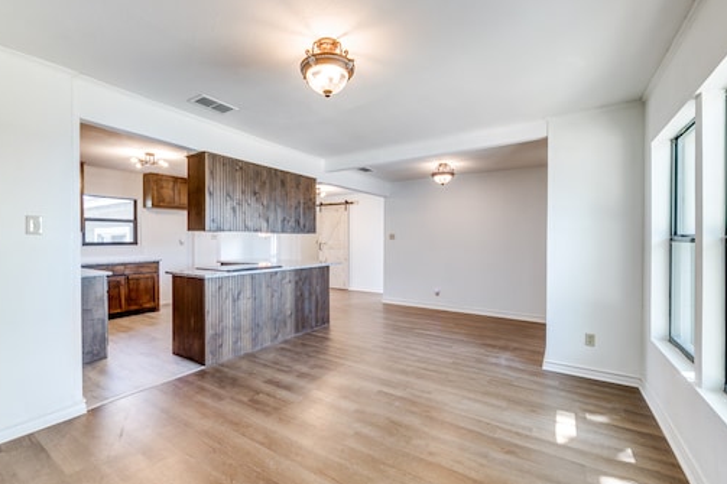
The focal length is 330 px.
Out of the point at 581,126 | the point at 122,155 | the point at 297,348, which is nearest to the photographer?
the point at 581,126

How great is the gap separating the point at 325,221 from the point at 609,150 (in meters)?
6.85

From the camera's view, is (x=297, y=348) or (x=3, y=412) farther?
(x=297, y=348)

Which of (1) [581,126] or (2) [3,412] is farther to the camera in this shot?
(1) [581,126]

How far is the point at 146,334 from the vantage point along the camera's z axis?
4418mm

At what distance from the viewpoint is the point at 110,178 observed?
18.9 feet

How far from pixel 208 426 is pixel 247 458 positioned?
1.67ft

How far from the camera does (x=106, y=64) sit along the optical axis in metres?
2.31

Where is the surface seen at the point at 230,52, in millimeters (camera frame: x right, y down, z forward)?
(-899, -1261, 2193)

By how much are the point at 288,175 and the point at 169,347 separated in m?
2.65

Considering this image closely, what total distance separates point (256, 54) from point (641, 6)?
2.21 meters

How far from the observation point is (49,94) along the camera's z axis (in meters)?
2.29

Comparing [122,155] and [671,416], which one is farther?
[122,155]

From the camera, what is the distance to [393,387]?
2.95m

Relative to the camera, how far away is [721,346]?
1781 millimetres

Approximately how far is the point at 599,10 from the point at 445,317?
15.7 ft

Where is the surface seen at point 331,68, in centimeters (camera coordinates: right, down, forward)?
(-20, -103, 199)

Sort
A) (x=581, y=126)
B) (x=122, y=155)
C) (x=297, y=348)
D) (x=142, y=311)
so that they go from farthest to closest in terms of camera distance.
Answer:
(x=142, y=311) → (x=122, y=155) → (x=297, y=348) → (x=581, y=126)

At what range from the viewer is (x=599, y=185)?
326 cm

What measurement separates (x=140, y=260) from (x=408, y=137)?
4.99 metres

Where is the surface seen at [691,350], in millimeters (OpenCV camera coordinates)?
(2136, 715, 2266)

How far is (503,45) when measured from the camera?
2.18 m

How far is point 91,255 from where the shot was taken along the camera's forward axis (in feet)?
18.3
